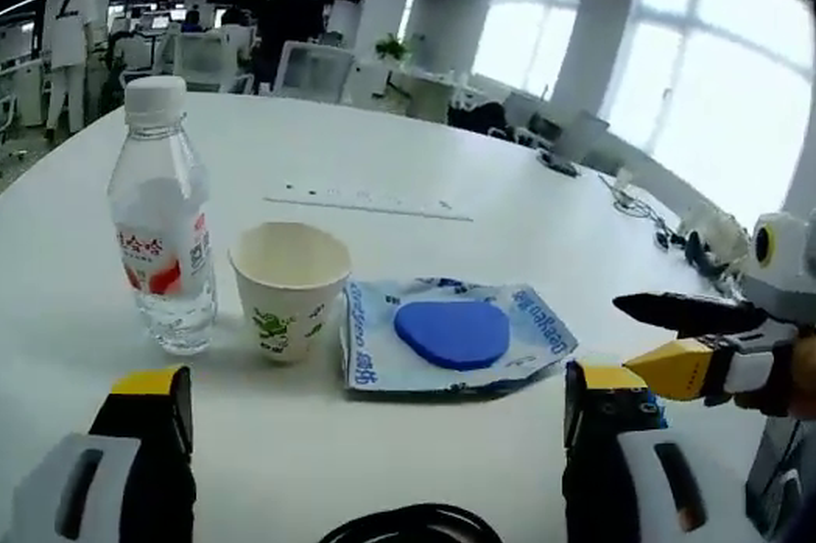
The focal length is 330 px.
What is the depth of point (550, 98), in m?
2.63
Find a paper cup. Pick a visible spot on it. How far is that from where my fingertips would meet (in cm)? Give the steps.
Where the fingertips would meet: at (363, 357), depth: about 12.4 cm
Paper cup: at (288, 290), depth: about 17.2 cm
Forward = object depth - fingertip depth = 17.2 - 12.4 = 4.8 cm
Right of the fingertips: about -4.1 cm
Down from the fingertips: about -1.8 cm
Straight-line distance = sqrt(forward^2 + right^2 + down^2) = sqrt(4.8^2 + (-4.1)^2 + (-1.8)^2) = 6.6 cm
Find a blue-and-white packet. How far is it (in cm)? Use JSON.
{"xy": [380, 357], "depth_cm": 23.2}
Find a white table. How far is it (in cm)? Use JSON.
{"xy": [492, 181], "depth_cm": 65.3}
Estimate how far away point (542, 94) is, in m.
2.74
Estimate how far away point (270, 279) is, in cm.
21.7
